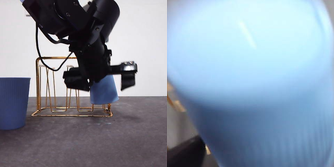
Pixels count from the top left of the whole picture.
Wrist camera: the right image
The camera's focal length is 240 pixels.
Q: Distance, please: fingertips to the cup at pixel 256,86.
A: It measures 62 millimetres.
